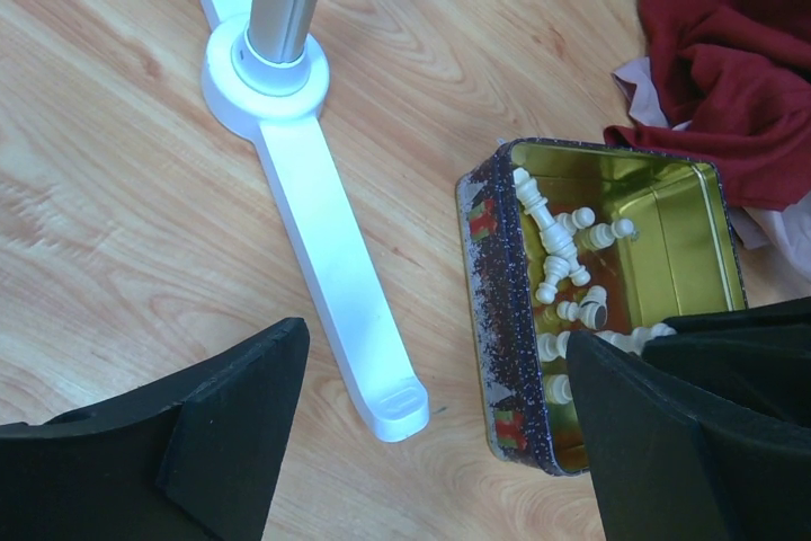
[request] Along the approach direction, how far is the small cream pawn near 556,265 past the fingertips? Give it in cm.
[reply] About 11.1 cm along the axis.
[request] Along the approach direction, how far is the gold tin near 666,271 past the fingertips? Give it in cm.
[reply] About 15.0 cm along the axis.
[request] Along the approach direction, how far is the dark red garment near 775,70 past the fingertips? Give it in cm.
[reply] About 23.4 cm along the axis.
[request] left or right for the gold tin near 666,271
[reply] Right.
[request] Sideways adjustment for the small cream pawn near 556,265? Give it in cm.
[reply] That's 7.0 cm to the right.
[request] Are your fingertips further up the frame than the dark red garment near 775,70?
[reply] No.
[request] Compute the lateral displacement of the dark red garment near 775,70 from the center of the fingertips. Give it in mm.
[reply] For the dark red garment near 775,70: 223 mm to the right.
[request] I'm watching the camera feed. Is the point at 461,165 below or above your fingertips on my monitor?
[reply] The point at 461,165 appears above the fingertips in the frame.
